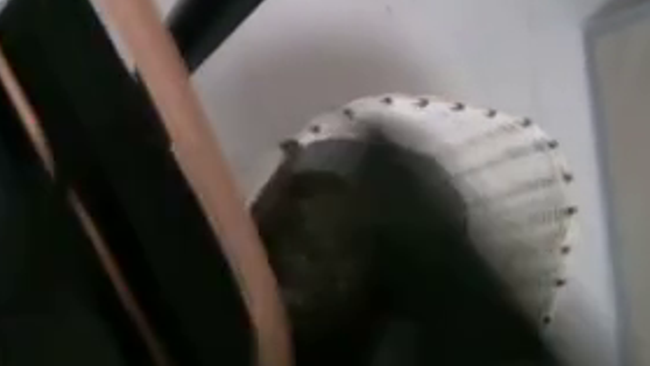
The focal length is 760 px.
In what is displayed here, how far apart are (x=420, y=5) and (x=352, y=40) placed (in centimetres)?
14.0

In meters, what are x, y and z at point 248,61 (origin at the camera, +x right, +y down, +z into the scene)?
(-0.122, -0.189, 1.168)

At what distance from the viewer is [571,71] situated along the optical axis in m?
1.40

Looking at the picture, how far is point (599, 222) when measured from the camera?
4.495ft

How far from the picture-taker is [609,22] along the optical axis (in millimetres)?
1384

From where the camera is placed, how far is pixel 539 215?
837 mm

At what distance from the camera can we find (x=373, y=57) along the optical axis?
49.32 inches

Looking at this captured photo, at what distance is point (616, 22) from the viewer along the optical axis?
1377 millimetres

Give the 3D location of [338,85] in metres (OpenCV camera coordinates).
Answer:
(0.017, -0.156, 1.223)

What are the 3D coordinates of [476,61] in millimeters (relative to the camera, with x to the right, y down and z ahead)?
(243, -204, 1327)

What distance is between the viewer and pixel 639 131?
133.2cm

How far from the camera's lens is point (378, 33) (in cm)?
126.0

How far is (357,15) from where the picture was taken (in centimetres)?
124.8
